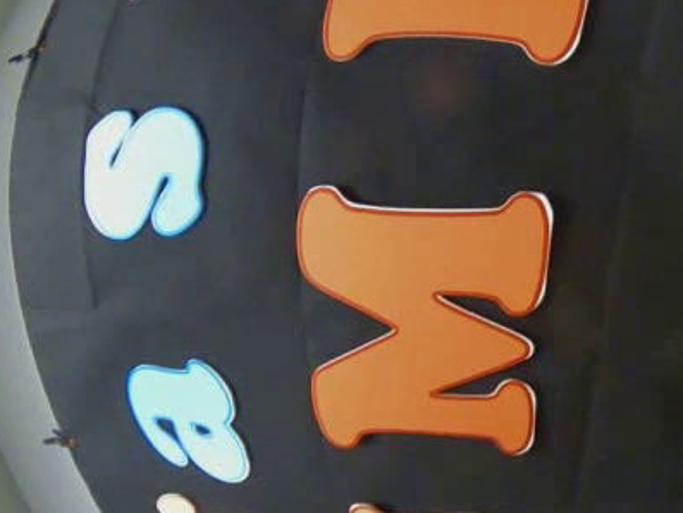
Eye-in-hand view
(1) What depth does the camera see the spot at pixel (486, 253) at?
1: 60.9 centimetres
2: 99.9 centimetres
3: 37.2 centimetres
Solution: 1: 60.9 centimetres
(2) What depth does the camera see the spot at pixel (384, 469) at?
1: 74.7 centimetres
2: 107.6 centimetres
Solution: 1: 74.7 centimetres
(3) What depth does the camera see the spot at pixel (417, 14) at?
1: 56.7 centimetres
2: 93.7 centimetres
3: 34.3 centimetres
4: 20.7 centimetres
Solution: 1: 56.7 centimetres
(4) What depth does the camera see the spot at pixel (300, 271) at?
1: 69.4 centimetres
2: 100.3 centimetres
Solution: 1: 69.4 centimetres
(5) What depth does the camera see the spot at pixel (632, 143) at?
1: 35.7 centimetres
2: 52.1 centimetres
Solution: 2: 52.1 centimetres
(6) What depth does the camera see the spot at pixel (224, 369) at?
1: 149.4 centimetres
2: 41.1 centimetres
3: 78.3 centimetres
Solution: 3: 78.3 centimetres
